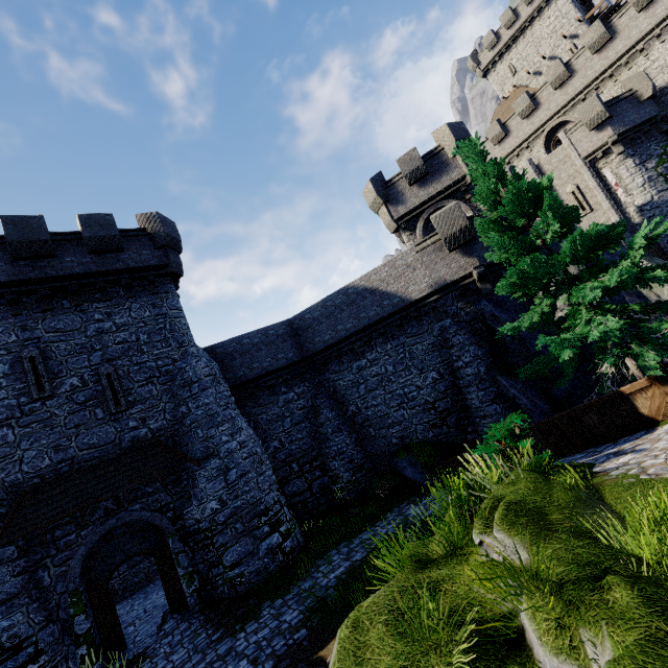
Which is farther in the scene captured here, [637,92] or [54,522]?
[637,92]

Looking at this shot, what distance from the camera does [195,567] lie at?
42.9 ft

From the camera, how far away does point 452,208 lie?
15.5m

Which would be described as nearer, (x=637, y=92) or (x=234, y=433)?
(x=234, y=433)

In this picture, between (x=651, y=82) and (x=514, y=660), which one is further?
(x=651, y=82)

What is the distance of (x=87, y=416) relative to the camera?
13102 mm

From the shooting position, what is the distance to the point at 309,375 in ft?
65.4

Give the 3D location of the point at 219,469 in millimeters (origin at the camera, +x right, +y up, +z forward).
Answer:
(-4761, -5631, 13914)

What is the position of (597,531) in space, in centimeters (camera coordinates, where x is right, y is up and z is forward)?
(308, -231, 391)

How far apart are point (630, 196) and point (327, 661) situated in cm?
3272

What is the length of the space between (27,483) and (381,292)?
1625cm

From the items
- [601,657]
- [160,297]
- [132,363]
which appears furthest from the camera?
[160,297]

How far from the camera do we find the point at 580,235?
907cm

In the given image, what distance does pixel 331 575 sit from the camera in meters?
10.9

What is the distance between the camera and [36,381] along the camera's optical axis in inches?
499

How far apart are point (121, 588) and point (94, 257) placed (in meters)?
17.1

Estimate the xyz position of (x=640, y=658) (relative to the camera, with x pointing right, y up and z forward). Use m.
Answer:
(2.12, -2.25, 2.32)

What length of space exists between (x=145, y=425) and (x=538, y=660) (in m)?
14.7

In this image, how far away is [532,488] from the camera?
5.10m

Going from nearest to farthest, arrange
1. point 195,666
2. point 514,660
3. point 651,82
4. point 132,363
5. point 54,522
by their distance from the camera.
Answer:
point 514,660 < point 195,666 < point 54,522 < point 132,363 < point 651,82

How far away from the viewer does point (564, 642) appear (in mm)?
2848

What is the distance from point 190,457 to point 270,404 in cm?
593

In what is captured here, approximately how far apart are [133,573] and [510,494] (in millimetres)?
21496
